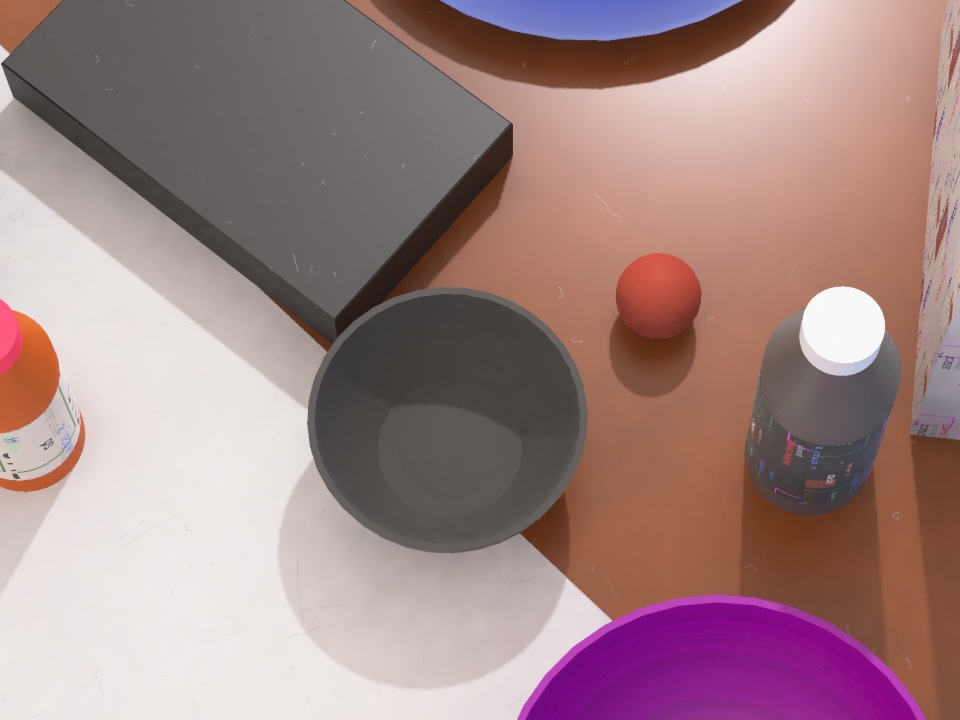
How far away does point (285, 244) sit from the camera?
1.220m

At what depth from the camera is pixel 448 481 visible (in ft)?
3.982

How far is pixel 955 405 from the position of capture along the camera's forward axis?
1184 millimetres

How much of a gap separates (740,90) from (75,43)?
284mm

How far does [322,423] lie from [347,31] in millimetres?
175

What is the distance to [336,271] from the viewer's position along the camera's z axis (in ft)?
3.988

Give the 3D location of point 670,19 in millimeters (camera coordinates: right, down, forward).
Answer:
(81, -145, 1270)

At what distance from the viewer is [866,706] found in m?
1.146

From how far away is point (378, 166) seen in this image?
4.042 feet

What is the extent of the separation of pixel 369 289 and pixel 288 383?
0.054 m

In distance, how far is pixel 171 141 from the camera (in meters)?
1.238

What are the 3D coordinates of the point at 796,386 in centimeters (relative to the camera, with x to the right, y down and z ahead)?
(11.8, 1.0, 110.8)

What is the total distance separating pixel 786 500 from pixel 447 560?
139mm

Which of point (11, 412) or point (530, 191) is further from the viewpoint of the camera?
point (530, 191)

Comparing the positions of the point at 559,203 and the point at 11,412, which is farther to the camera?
the point at 559,203

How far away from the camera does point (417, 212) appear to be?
1224mm

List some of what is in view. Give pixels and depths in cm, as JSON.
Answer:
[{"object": "bowl", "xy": [447, 419], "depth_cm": 122.3}, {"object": "ball", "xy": [658, 295], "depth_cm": 120.9}]
